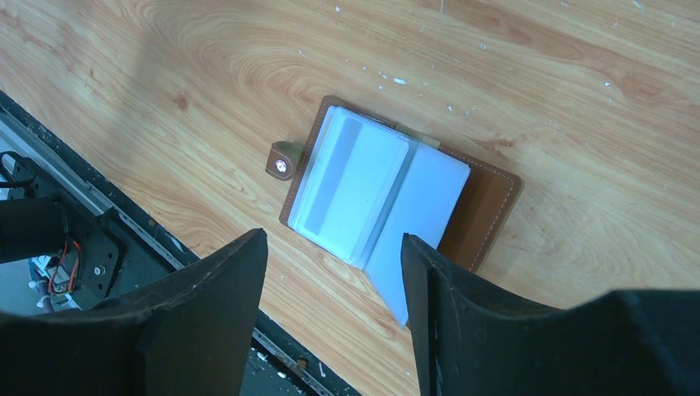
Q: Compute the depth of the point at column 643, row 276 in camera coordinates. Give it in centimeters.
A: approximately 18.9 centimeters
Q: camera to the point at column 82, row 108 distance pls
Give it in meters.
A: approximately 0.371 meters
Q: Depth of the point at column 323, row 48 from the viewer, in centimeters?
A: approximately 25.4 centimeters
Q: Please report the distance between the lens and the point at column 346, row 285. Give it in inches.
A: approximately 10.3 inches
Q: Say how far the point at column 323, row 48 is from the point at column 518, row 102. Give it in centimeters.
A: approximately 13.6 centimeters
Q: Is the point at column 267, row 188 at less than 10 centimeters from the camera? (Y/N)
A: N
